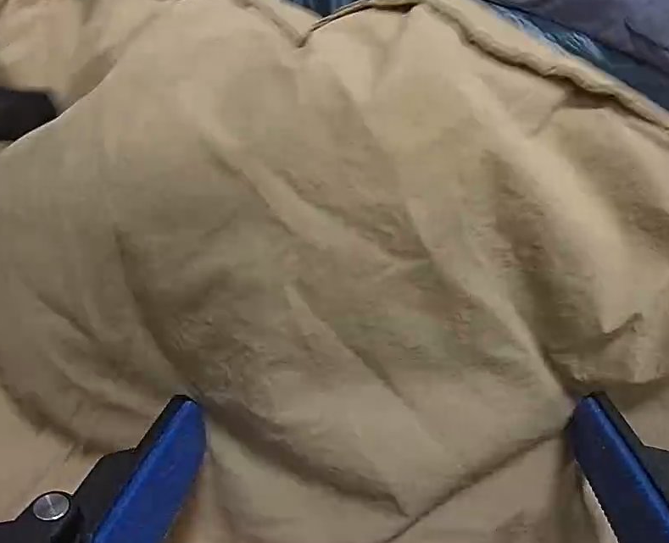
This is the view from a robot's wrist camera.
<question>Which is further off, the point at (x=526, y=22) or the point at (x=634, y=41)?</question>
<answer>the point at (x=526, y=22)</answer>
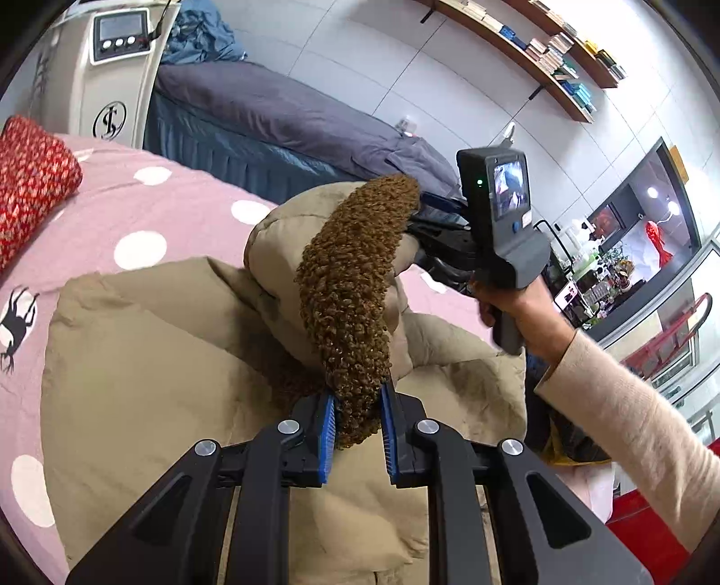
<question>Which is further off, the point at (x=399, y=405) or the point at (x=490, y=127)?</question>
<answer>the point at (x=490, y=127)</answer>
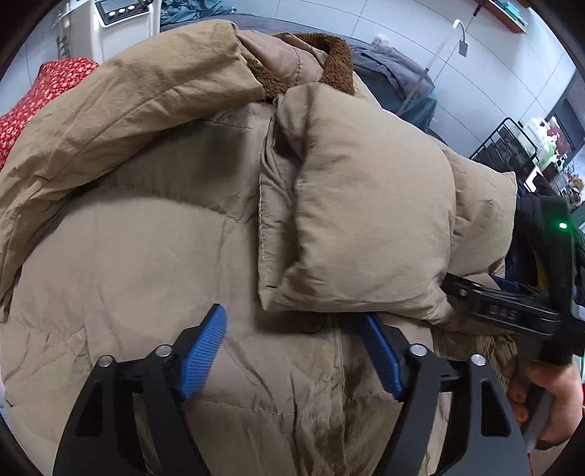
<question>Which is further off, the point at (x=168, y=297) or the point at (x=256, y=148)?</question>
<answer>the point at (x=256, y=148)</answer>
